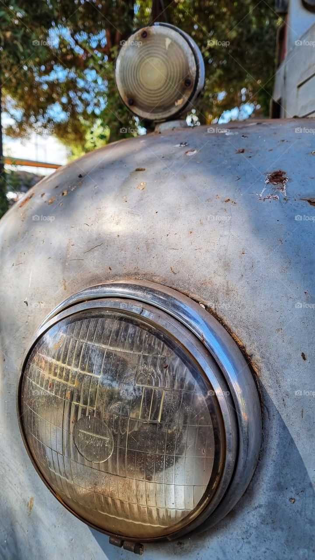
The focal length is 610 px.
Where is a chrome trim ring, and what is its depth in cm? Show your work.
Position in the image: (224, 376)
Opposite edges: (125, 282), (253, 470)
Span in pixels = √((253 - 125)² + (470 - 282)²) = 227 px
Physical span ≈ 16.5 cm
Depth = focal length · physical span / span in pixels = 610 · 16.5 / 227 = 44.3 cm
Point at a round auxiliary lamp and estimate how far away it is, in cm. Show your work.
Position in the image: (159, 72)
Opposite edges: (155, 120), (163, 24)
Span in pixels = √((163 - 155)² + (120 - 24)²) = 96 px
Physical span ≈ 10.5 cm
Depth = focal length · physical span / span in pixels = 610 · 10.5 / 96 = 66.7 cm
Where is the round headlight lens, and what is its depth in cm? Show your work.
Position in the image: (122, 422)
Opposite edges: (67, 316), (179, 530)
Span in pixels = √((179 - 67)² + (530 - 316)²) = 242 px
Physical span ≈ 17.5 cm
Depth = focal length · physical span / span in pixels = 610 · 17.5 / 242 = 44.1 cm
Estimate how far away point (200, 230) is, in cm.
49.4
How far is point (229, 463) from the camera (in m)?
0.425
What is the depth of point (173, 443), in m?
0.424
